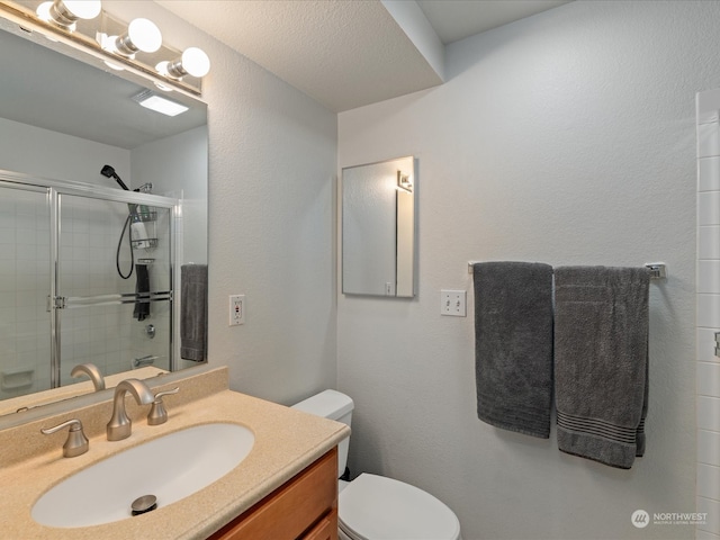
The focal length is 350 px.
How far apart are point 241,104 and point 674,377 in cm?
184

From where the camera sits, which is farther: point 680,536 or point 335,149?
point 335,149

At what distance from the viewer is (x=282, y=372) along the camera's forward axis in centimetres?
157

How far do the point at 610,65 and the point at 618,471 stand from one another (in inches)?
57.2

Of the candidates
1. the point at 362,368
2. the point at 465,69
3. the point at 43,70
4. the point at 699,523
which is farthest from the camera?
the point at 362,368

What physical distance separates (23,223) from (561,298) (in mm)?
1615

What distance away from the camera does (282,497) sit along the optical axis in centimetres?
81

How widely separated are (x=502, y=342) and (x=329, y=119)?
1.39 metres

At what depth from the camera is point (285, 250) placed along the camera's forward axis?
1.58 metres

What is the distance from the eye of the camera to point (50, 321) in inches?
35.9

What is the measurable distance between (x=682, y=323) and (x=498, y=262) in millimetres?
600

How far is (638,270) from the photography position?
114 cm

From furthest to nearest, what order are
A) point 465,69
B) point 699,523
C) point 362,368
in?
point 362,368 → point 465,69 → point 699,523

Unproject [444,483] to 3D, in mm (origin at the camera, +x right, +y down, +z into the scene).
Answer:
(389, 976, 1591)

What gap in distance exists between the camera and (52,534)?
592 millimetres

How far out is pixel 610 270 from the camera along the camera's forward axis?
1.18 m

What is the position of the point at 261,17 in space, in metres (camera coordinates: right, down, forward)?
(-0.33, -0.85, 1.17)

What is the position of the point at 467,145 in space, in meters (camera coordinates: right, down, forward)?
(0.47, -0.54, 1.52)

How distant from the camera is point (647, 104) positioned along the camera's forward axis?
47.0 inches

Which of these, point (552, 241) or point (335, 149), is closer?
point (552, 241)

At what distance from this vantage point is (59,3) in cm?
89

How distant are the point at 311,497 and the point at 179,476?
378 millimetres
